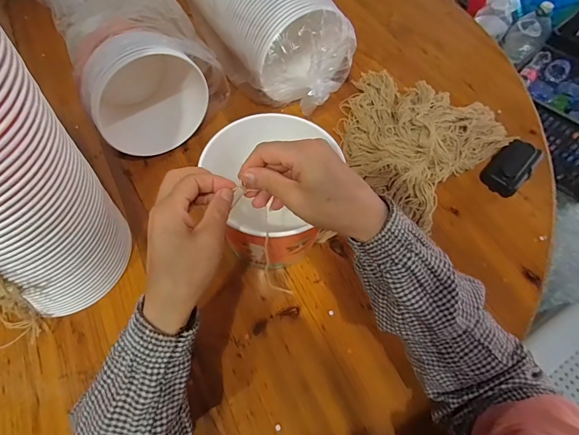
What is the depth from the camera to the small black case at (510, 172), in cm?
54.7
